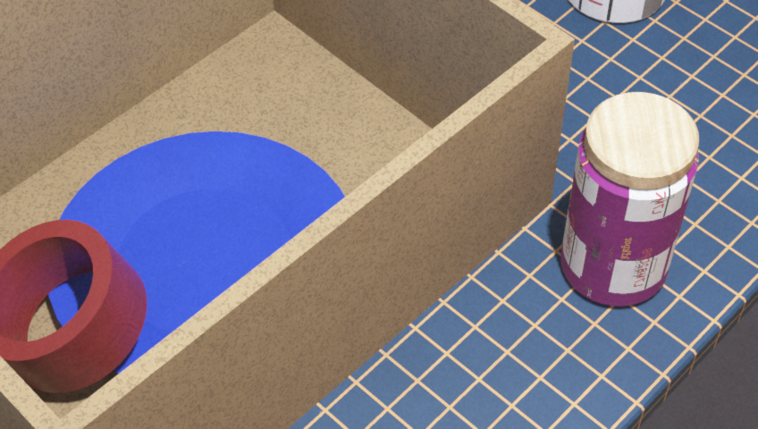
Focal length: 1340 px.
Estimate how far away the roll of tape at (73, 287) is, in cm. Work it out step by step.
Physical size: about 11.0 cm
Edge pixels: (73, 221), (73, 391)
Apparent size = 391 - 221 = 170 px
Depth = focal length * physical size / apparent size = 1340 * 11.0 / 170 = 86.7 cm
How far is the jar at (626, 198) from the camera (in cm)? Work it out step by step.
Physical size: about 7.3 cm
Edge pixels: (571, 189), (686, 208)
Apparent size = sqrt((686 - 571)^2 + (208 - 189)^2) = 117 px
Depth = focal length * physical size / apparent size = 1340 * 7.3 / 117 = 83.6 cm
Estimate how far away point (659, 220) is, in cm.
83.5
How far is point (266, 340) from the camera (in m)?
0.771
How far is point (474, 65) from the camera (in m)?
0.916
